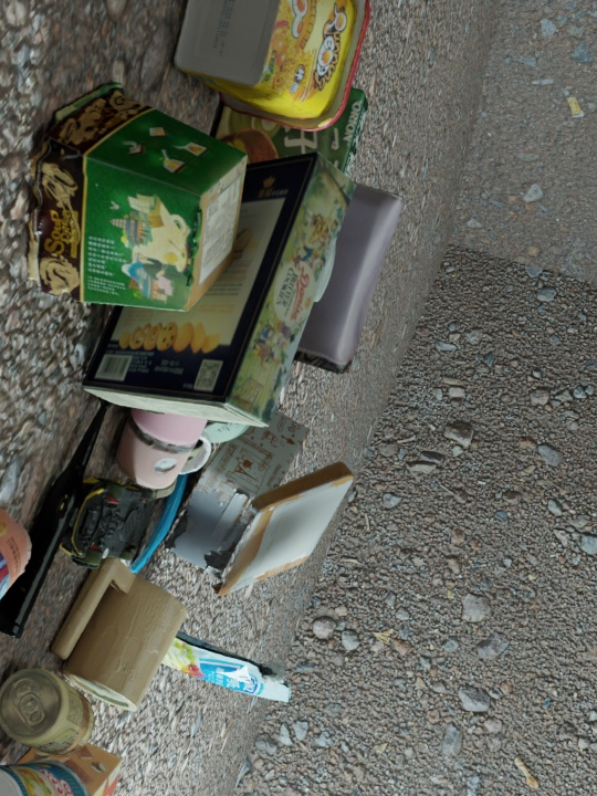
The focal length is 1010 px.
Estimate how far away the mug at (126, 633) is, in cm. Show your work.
Endpoints: (147, 580), (86, 694)
Physical size ≈ 12.0 cm
Size in pixels = √((147 − 86)² + (694 − 580)²) = 129 px
Depth = focal length × physical size / size in pixels = 1010 × 12.0 / 129 = 94.0 cm
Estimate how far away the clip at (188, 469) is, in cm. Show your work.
Endpoints: (151, 496), (208, 443)
Physical size ≈ 7.5 cm
Size in pixels = √((208 − 151)² + (496 − 443)²) = 78 px
Depth = focal length × physical size / size in pixels = 1010 × 7.5 / 78 = 97.1 cm
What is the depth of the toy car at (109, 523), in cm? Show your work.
Endpoints: (124, 484), (92, 568)
Physical size ≈ 7.7 cm
Size in pixels = √((124 − 92)² + (568 − 484)²) = 90 px
Depth = focal length × physical size / size in pixels = 1010 × 7.7 / 90 = 86.4 cm
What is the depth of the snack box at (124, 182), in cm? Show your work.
Endpoints: (116, 82), (116, 305)
Physical size ≈ 14.0 cm
Size in pixels = 305 − 82 = 223 px
Depth = focal length × physical size / size in pixels = 1010 × 14.0 / 223 = 63.4 cm
